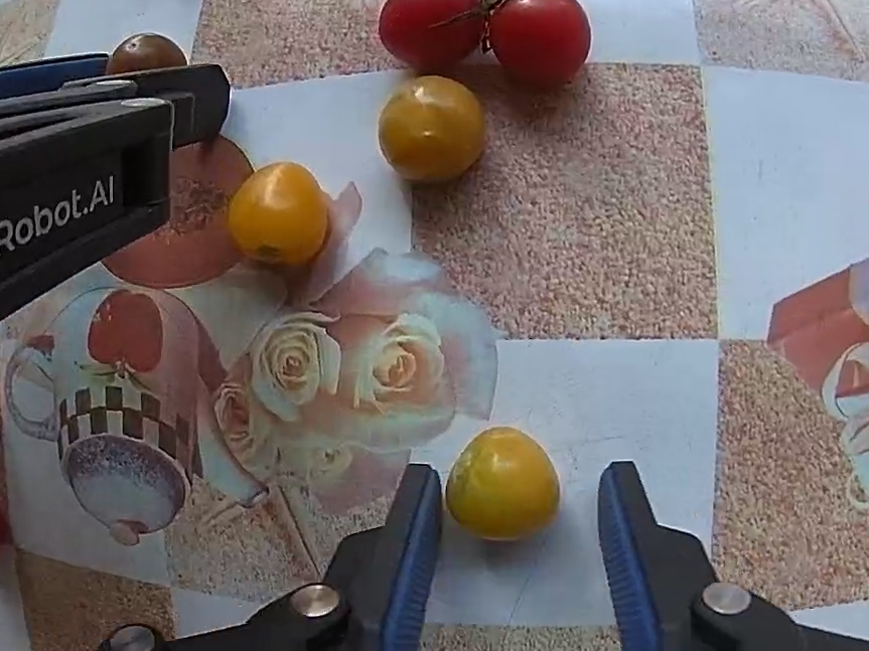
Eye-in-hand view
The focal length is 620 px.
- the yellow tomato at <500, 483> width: 2.1 centimetres
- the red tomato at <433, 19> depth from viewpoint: 11.7 centimetres
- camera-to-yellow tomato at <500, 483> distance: 11.1 centimetres
